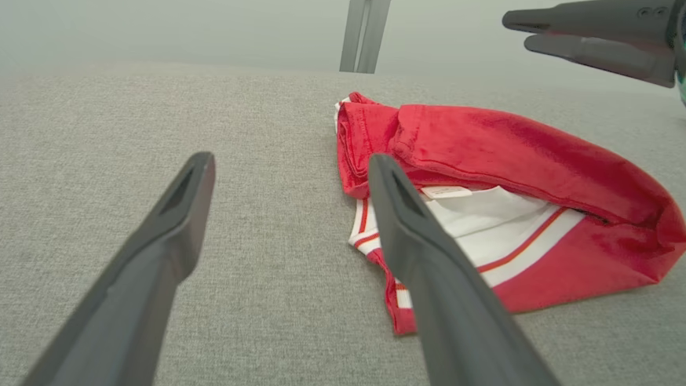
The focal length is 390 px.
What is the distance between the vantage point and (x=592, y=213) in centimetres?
29.8

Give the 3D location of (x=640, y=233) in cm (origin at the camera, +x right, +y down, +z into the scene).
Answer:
(19.9, 2.6, 29.1)

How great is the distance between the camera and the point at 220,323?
0.689 feet

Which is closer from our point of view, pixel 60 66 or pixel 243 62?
pixel 60 66

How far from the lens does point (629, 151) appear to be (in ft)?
1.388

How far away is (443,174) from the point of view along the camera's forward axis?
28.4cm

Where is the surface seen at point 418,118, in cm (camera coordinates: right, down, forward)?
(6.0, -6.0, 31.7)

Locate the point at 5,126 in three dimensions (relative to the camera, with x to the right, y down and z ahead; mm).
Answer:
(-308, -58, 298)

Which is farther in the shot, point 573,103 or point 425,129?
point 573,103

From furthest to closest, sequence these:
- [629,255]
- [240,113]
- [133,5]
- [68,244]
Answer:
[133,5] → [240,113] → [629,255] → [68,244]

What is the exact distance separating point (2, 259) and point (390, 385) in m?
0.234

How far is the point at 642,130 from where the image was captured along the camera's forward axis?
0.476 meters

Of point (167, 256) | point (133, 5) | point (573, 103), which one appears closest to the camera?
point (167, 256)

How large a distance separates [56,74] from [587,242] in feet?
1.778

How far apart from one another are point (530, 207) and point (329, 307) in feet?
0.557

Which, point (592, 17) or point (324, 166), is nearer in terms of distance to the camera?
point (592, 17)

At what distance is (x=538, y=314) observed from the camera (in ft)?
0.836

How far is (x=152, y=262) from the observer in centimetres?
6.9

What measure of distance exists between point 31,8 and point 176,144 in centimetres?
64.5

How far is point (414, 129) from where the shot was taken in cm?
30.8

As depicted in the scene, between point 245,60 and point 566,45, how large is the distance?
642 millimetres

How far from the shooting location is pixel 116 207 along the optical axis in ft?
0.812

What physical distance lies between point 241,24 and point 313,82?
1.224 feet
